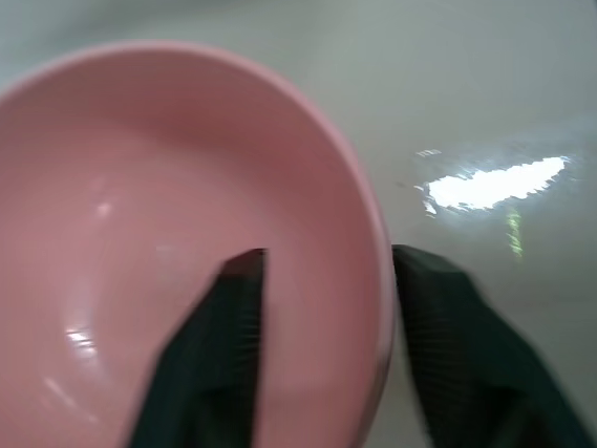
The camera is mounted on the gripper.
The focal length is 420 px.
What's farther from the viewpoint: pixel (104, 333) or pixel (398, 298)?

Of pixel (104, 333) and pixel (398, 298), the more distant from the viewpoint is pixel (104, 333).

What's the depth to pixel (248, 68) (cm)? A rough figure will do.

From the lens, pixel (248, 68) is about 10 cm away.

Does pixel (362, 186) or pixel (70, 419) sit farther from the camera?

Of pixel (362, 186) and pixel (70, 419), the camera is farther from pixel (70, 419).

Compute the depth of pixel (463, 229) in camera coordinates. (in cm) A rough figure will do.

Measured from the camera, pixel (463, 229) is 15 cm away.

